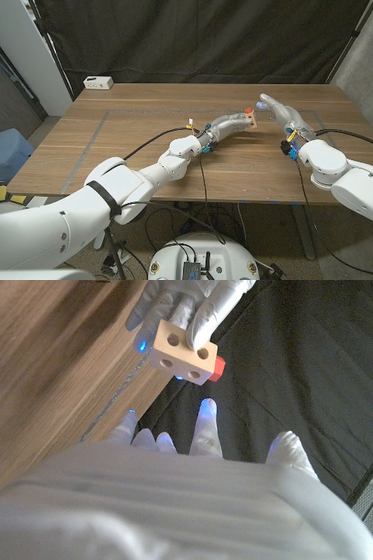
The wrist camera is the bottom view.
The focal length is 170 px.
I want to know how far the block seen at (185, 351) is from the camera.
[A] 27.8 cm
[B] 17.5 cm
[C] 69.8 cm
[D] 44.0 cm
B
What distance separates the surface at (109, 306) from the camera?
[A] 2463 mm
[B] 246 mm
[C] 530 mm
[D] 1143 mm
B
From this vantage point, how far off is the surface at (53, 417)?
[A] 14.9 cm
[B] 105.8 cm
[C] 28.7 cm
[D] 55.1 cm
C
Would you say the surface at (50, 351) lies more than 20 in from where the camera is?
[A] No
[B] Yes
A
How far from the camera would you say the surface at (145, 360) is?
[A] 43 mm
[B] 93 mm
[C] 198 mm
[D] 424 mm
D
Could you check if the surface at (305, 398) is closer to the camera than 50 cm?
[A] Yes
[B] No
B
